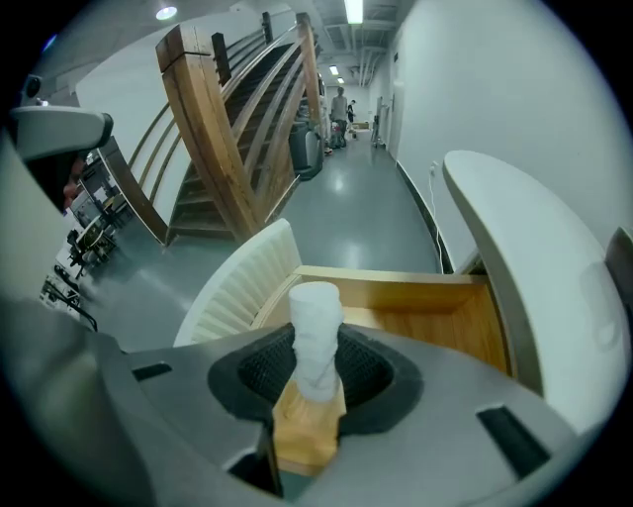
far object the spot at pixel (418, 268) vs the spot at pixel (280, 170):
spot at pixel (280, 170)
foreground pick, the spot at pixel (284, 360) vs the spot at pixel (279, 140):
spot at pixel (284, 360)
greater camera distance (the spot at pixel (353, 234), the spot at pixel (257, 357)):
spot at pixel (353, 234)
